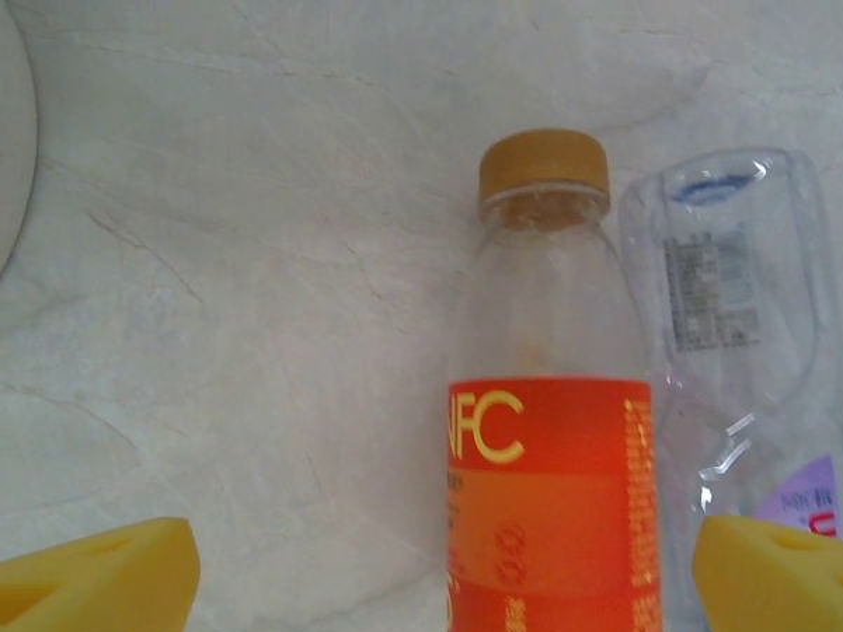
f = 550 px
In a horizontally flipped copy of this photo, which side would the orange-labelled bottle at column 553, row 589 be on compared with the purple label at column 803, row 503, right or left?

right

If the orange-labelled bottle at column 553, row 589 were in the middle of the frame, which direction, right or left, would the camera turn to put the purple label at column 803, row 503 there instead?

right

